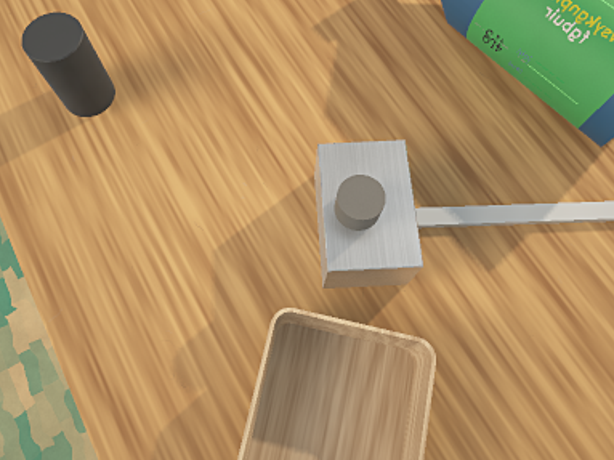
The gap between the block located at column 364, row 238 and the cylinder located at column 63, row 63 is 12.5 centimeters.
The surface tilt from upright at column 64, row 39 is 90°.
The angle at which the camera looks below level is 72°.
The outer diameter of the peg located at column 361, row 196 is 2.1 centimeters.
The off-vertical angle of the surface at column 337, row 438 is 90°.
